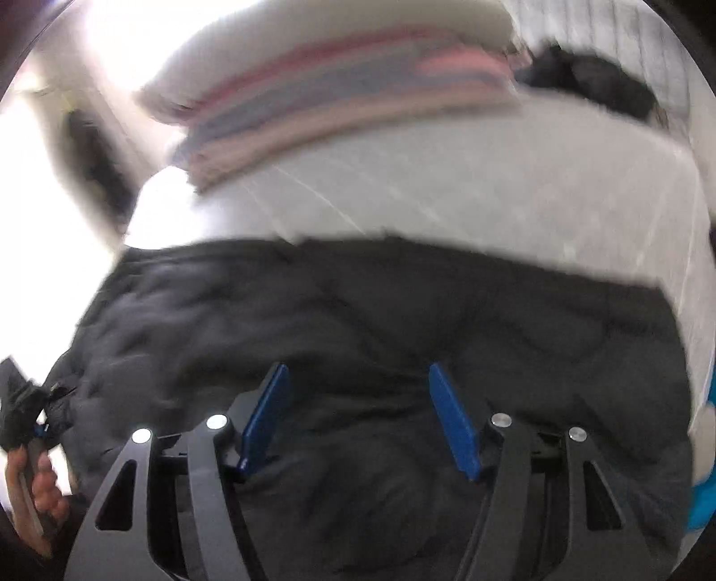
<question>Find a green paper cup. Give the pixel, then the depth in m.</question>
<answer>no green paper cup in view</answer>
